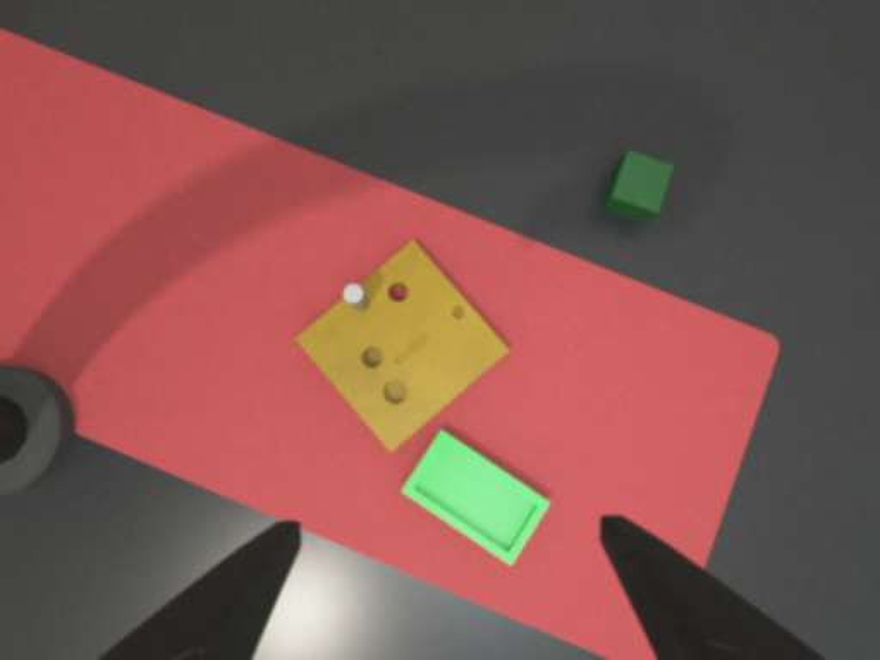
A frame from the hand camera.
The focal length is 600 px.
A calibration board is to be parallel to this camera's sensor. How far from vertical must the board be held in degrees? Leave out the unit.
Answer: 83
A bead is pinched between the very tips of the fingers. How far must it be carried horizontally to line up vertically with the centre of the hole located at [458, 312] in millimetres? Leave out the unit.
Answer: 89
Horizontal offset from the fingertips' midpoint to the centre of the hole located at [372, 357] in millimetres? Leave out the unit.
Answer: 73
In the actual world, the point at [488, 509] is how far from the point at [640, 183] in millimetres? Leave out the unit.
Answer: 254
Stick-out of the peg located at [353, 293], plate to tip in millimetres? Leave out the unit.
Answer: 40
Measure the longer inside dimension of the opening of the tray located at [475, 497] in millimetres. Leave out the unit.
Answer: 78
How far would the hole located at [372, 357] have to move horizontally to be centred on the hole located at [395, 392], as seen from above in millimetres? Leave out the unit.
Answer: 29
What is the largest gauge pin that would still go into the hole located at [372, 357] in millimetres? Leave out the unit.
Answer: 15
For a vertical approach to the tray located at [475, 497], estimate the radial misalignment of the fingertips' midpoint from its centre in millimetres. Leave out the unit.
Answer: 48
